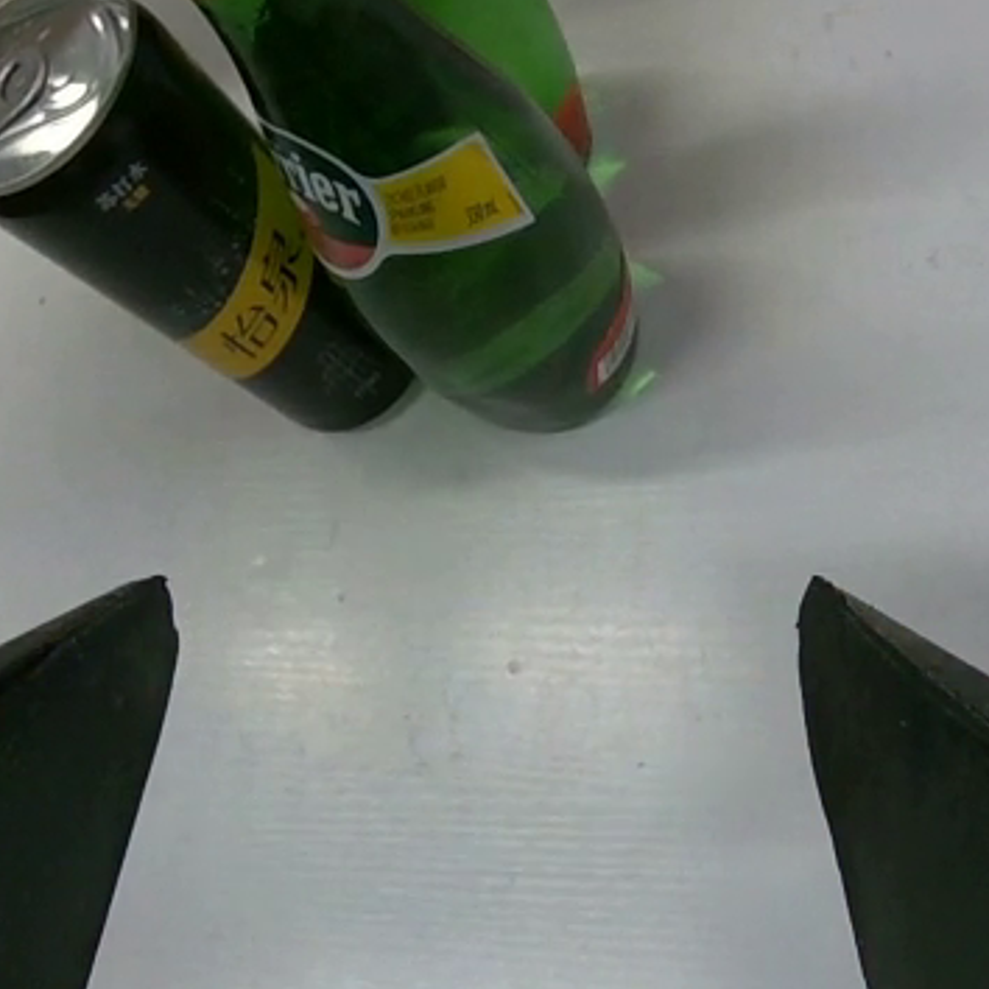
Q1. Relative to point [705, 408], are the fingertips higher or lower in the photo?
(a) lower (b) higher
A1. (a)

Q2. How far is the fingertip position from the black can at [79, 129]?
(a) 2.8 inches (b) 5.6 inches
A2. (b)

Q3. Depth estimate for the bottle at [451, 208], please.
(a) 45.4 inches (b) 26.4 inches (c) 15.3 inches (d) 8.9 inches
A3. (d)

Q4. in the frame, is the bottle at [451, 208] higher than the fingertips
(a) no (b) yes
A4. (b)

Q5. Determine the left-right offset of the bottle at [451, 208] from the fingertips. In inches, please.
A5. Left: 0.4 inches

